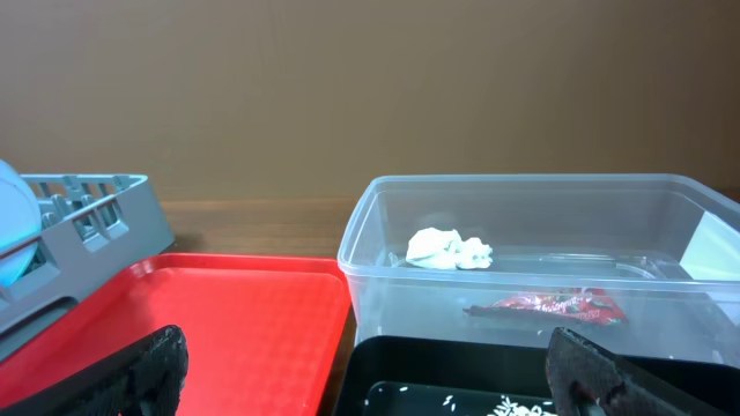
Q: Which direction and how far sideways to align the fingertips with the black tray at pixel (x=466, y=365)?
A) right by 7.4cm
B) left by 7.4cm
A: A
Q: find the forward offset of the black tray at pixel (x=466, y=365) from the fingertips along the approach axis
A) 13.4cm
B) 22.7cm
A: A
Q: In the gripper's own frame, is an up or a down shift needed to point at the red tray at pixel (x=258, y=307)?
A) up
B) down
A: B
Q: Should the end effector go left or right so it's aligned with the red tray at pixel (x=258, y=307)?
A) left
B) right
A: A
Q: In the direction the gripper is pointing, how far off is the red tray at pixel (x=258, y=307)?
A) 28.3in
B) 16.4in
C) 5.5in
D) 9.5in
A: D
